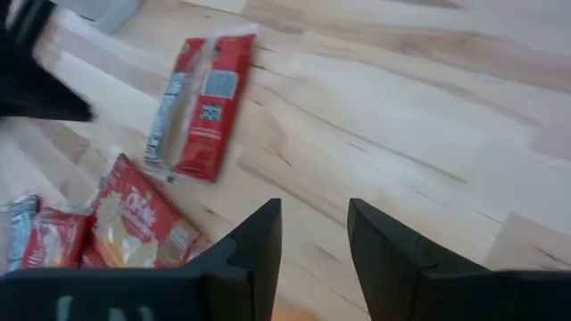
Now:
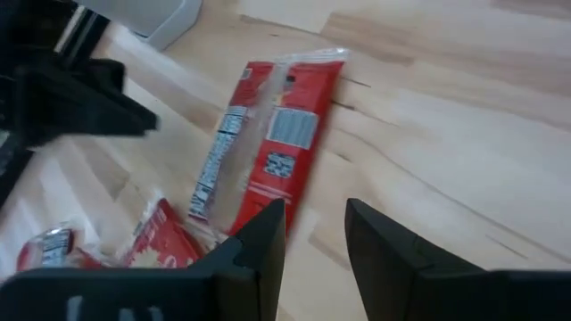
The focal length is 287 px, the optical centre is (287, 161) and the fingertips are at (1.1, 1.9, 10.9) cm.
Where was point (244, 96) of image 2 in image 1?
[184, 65]
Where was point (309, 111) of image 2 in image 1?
[231, 71]
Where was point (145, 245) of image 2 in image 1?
[109, 191]
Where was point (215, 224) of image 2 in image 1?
[165, 163]
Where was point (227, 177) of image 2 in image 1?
[172, 127]
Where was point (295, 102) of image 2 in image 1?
[221, 65]
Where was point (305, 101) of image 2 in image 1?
[228, 64]
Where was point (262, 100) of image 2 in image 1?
[197, 66]
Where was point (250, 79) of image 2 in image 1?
[188, 52]
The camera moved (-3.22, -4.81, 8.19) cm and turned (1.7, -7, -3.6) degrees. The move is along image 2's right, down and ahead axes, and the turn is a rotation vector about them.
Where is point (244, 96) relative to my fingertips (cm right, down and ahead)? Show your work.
In image 1: (184, 65)
Lens distortion: small, but there's too little parallax to triangulate reliably
Estimated depth ≈ 26.1 cm
Right of the camera = (x − centre x) × depth ÷ focal length = (244 − 287) × 26.1 ÷ 287 = -3.9 cm
Down from the camera = (y − centre y) × depth ÷ focal length = (96 − 161) × 26.1 ÷ 287 = -5.9 cm
From the fingertips = (right, down, depth) − fingertips = (-3.9, -5.9, 26.1) − (1.1, 1.9, 10.9) = (-5.0, -7.8, 15.2) cm
Between the fingers? no
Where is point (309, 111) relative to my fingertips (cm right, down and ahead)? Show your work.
In image 1: (231, 71)
Lens distortion: small
Without the rotation = (231, 71) rotated by (-1.7, 7, 3.6) degrees = (272, 79)
Shift in x = 272 − 309 = -37 px
Pixels from centre = 272 − 287 = -15 px
Depth = (focal length × move right − pixels from centre × move ahead) ÷ shift = (287 × (-3.22) − (-15) × 8.19) ÷ (-37) = (-924.14 − (-122.85)) ÷ (-37) = -801.29 ÷ (-37) = 21.7 cm
Right of the camera = (x − centre x) × depth ÷ focal length = (309 − 287) × 21.7 ÷ 287 = 1.7 cm
Down from the camera = (y − centre y) × depth ÷ focal length = (111 − 161) × 21.7 ÷ 287 = -3.8 cm
From the fingertips = (right, down, depth) − fingertips = (1.7, -3.8, 21.7) − (1.1, 1.9, 10.9) = (0.6, -5.7, 10.8) cm
Between the fingers? no
